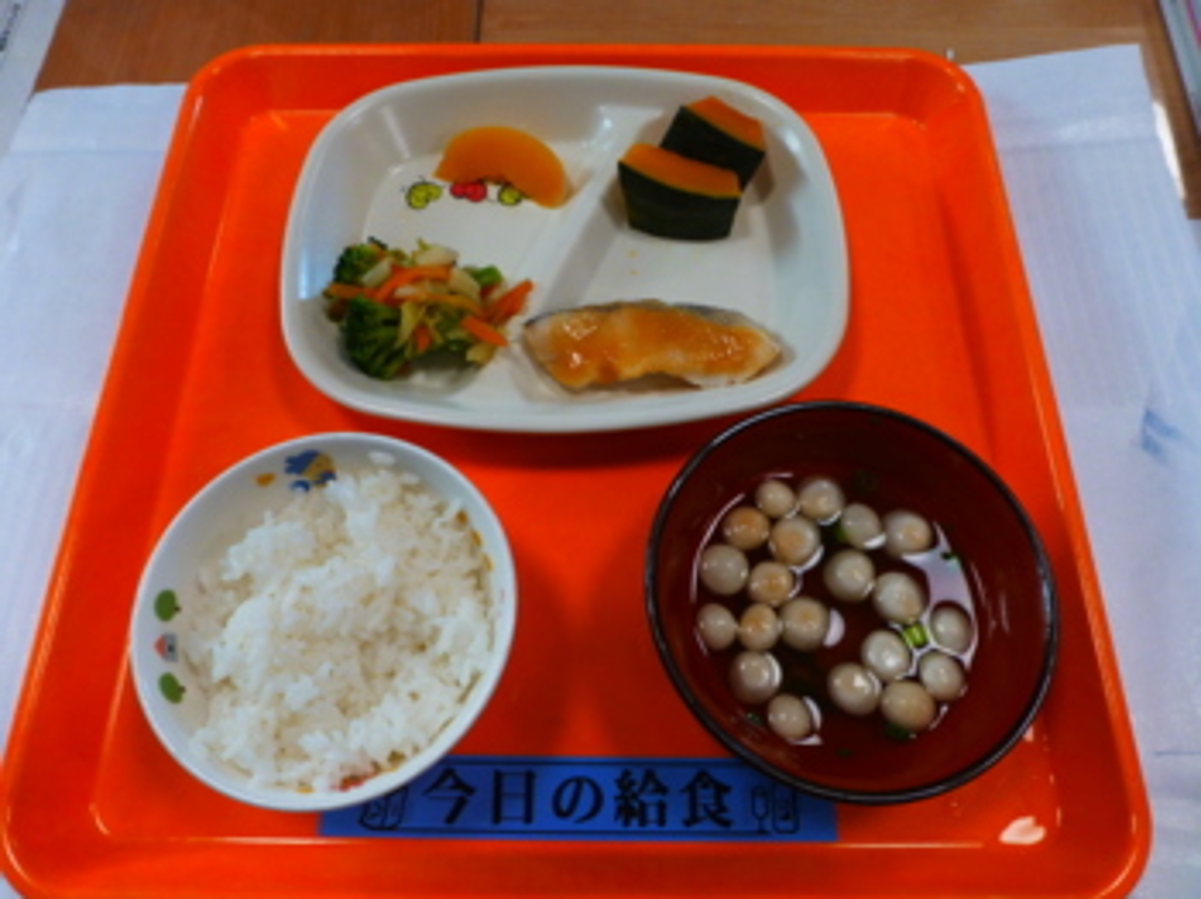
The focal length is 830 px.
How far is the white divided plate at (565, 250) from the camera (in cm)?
33.8
